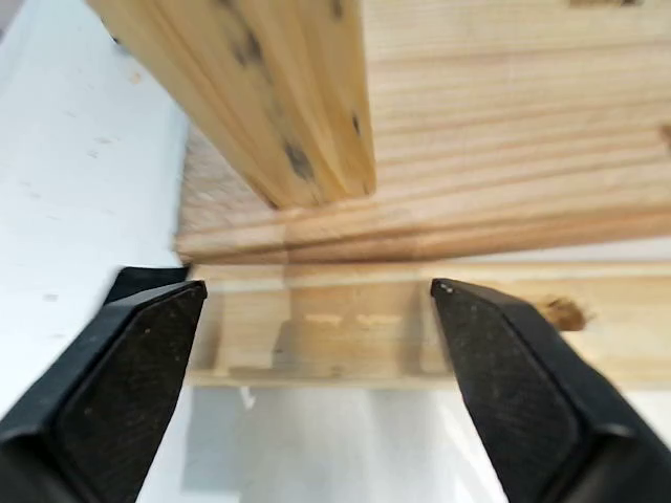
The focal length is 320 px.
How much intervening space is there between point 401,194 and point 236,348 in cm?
7.9

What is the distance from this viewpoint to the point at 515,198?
0.11 meters

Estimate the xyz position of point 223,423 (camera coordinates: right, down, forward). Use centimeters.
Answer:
(-3.6, 5.2, 10.8)

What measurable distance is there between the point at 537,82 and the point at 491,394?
0.437 feet

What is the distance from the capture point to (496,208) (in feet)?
0.36

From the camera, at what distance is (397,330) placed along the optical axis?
103mm

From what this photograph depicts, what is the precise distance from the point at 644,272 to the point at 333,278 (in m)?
0.11

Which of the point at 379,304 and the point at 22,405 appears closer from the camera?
the point at 22,405

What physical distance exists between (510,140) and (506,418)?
104 mm

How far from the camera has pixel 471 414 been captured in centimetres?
7.9

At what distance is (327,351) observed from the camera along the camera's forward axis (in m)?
0.10

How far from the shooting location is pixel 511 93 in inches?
5.18

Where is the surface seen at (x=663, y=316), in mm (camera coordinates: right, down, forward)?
(106, 15, 99)

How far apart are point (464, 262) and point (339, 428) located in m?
0.07

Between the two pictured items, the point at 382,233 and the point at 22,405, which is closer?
the point at 22,405

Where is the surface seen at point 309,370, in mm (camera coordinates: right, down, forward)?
(-7, 32, 101)

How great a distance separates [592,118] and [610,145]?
1.4cm

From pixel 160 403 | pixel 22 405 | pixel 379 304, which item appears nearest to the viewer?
pixel 22 405

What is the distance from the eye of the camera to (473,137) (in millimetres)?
124

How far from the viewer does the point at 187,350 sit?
8.9 centimetres

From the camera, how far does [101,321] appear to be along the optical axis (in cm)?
6.6

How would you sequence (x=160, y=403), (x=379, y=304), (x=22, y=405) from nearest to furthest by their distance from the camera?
(x=22, y=405)
(x=160, y=403)
(x=379, y=304)

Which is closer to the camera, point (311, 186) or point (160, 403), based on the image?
point (160, 403)
